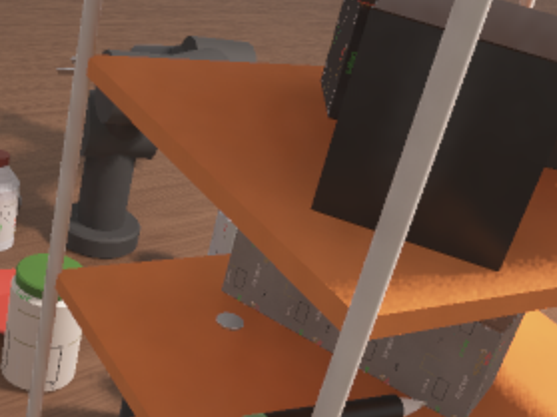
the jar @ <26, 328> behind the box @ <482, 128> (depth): 55 cm.
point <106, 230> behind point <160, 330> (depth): 70 cm.
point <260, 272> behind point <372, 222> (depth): 20 cm.
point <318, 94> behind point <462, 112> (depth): 20 cm.
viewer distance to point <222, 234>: 120 cm.
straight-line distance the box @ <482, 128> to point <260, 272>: 26 cm.
